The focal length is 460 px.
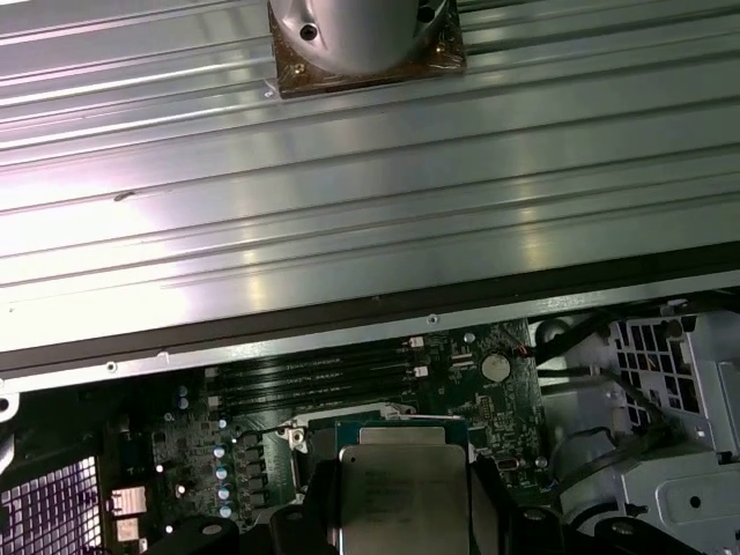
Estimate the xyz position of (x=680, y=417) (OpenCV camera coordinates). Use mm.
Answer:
(186, 80, 270)

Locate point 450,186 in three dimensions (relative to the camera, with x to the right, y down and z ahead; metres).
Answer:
(0.068, -0.081, 0.378)

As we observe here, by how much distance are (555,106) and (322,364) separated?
284 mm

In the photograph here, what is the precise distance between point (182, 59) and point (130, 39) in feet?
0.18

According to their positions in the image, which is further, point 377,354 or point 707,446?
point 377,354

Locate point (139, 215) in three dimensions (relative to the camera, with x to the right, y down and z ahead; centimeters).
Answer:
(-19.5, -5.9, 38.9)

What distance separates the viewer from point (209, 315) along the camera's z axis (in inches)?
14.93

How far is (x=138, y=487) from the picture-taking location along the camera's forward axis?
0.30m

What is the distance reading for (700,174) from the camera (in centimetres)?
37.1

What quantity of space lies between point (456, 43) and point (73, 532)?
0.44 metres

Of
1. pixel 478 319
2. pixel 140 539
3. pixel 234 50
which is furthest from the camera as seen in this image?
pixel 234 50

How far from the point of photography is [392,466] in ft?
0.51

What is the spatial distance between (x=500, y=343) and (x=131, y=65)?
1.297ft

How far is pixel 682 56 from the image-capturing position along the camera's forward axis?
38.0cm

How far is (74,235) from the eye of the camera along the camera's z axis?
39.1 cm

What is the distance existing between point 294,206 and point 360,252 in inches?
2.66

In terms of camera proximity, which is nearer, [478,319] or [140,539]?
[478,319]

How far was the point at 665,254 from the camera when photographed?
191 mm

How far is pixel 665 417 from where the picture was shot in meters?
0.28

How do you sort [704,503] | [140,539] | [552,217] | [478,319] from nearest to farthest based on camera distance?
[478,319] < [704,503] < [140,539] < [552,217]

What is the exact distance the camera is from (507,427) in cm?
32.8

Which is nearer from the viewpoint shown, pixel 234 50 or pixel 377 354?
pixel 377 354

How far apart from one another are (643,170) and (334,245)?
26.1cm
